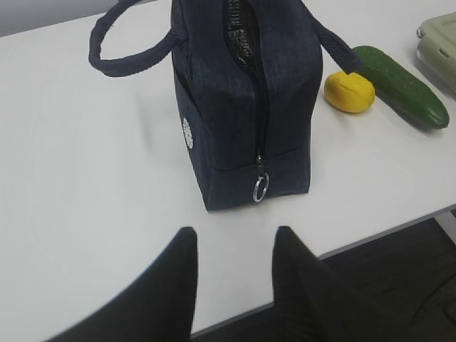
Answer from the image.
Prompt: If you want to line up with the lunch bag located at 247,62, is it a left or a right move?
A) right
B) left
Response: A

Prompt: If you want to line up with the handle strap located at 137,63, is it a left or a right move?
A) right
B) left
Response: B

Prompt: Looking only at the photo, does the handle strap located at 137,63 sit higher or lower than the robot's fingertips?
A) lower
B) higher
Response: B

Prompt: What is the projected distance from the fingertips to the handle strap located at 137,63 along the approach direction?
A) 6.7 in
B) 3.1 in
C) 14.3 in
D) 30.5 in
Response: A

